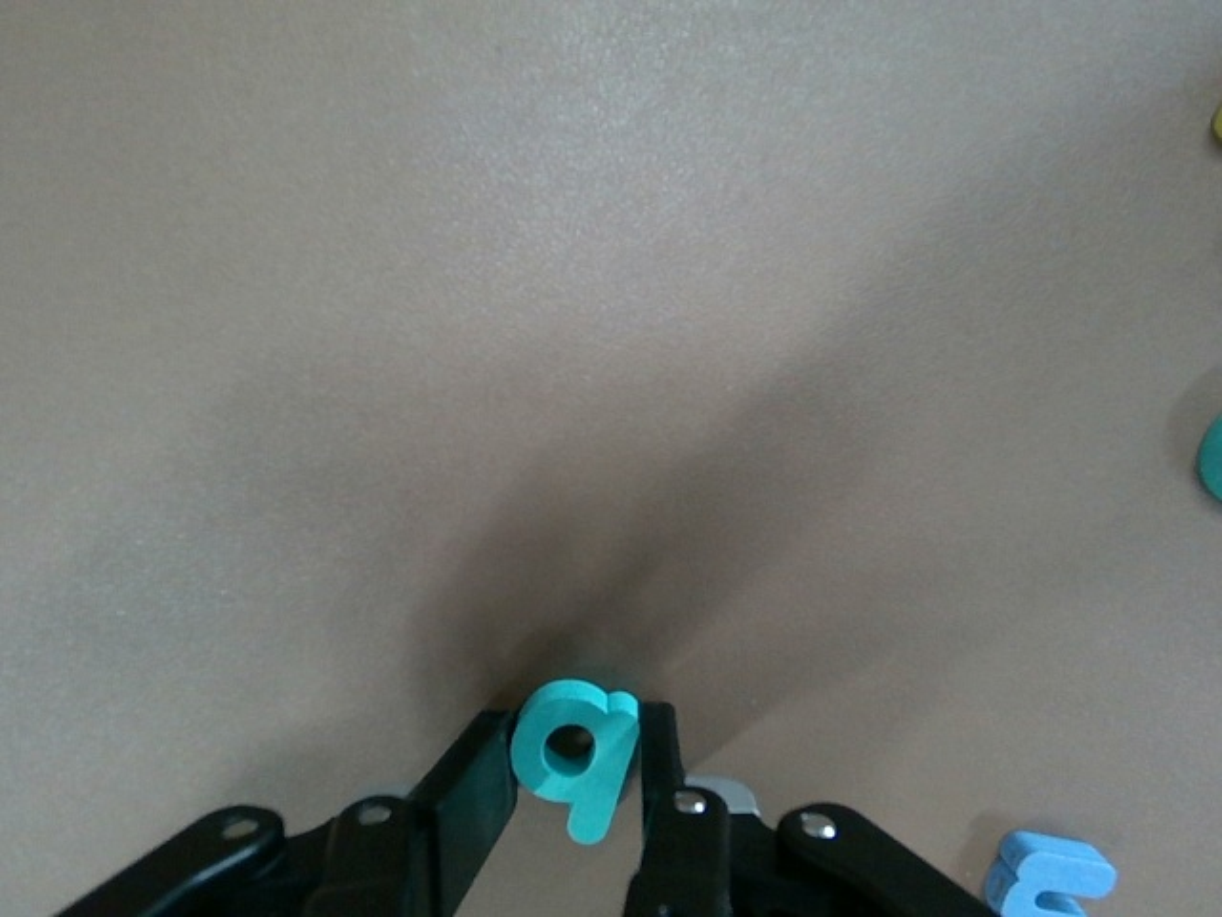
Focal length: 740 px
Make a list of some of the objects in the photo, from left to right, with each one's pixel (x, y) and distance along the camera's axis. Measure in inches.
1. blue foam letter: [592, 786], 5.9 in
2. blue foam letter: [1033, 875], 6.4 in

